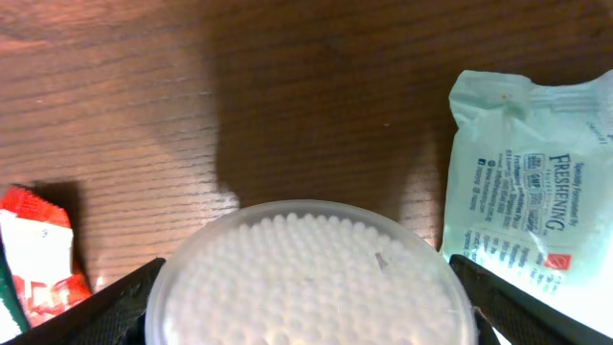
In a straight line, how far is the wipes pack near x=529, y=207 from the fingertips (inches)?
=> ~2.6 in
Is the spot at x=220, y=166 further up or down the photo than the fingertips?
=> up
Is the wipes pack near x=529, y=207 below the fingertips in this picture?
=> no
